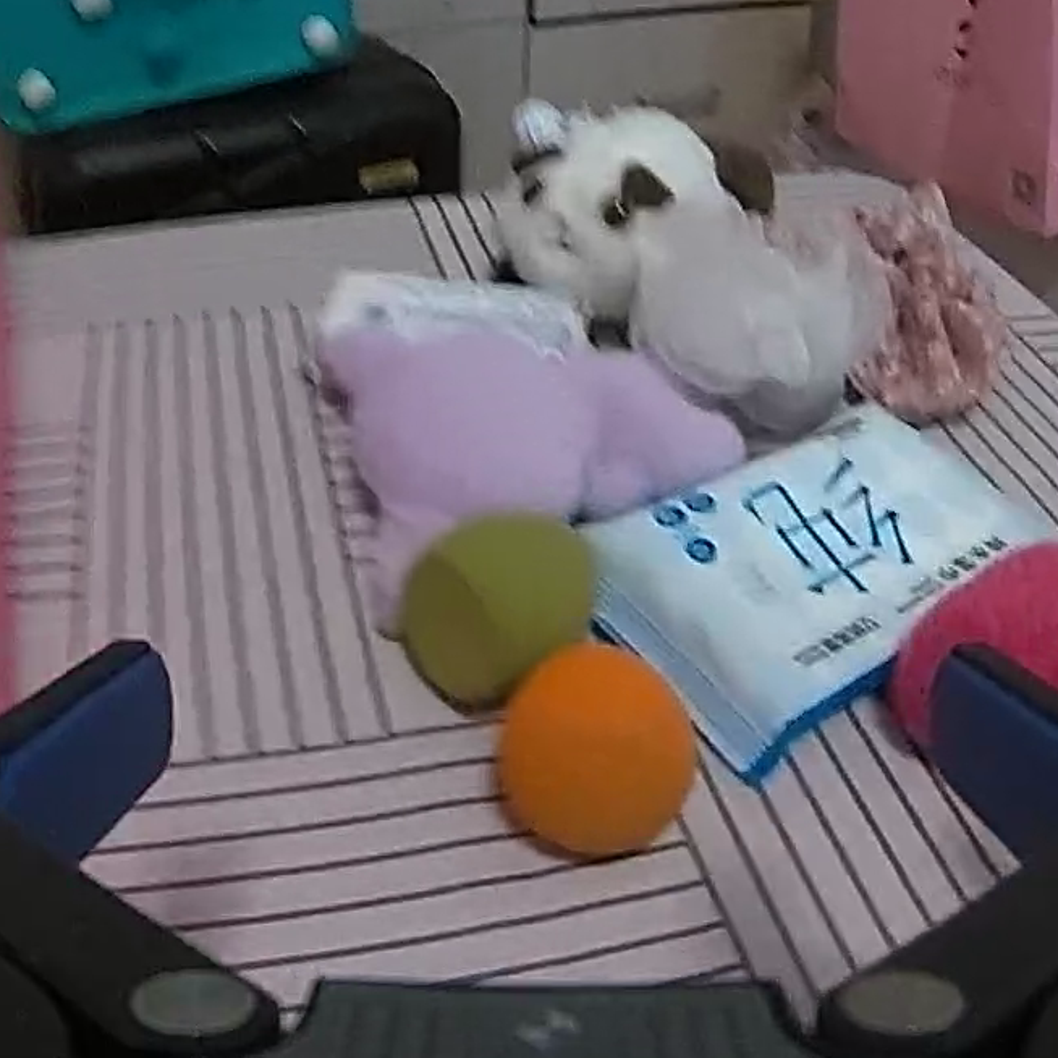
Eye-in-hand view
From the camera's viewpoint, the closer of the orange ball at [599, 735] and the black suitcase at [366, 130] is the orange ball.
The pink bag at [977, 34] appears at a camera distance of 94.5 centimetres.
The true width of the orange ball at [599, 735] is 3.9 centimetres.
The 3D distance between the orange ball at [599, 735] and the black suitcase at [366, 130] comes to 77.1 centimetres.
